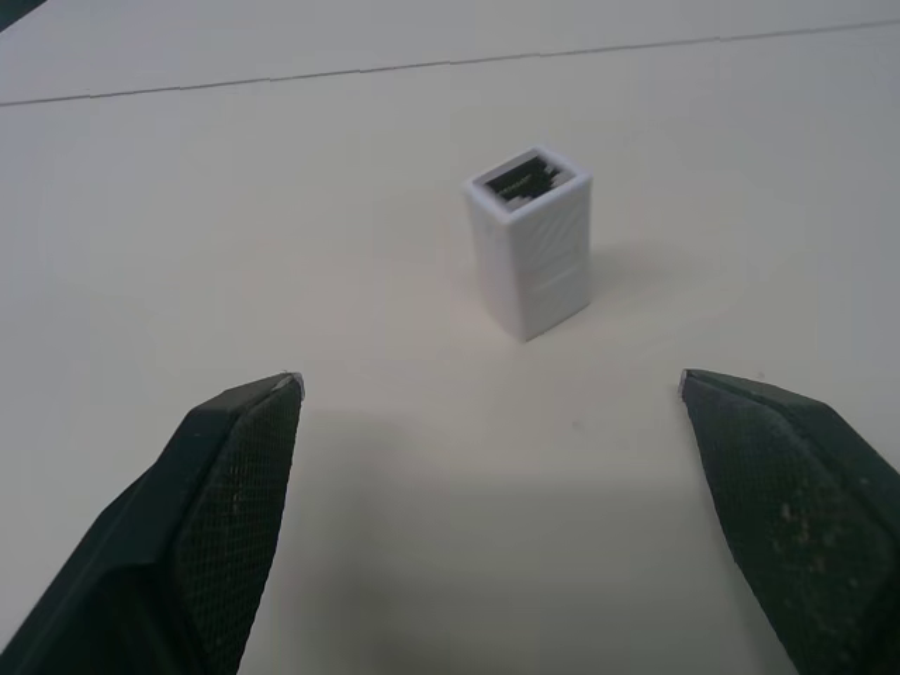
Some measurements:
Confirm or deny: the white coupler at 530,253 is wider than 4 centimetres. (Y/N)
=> N
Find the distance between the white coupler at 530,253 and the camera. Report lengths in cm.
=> 10.7 centimetres
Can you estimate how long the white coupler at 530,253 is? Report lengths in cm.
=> 3.8 centimetres
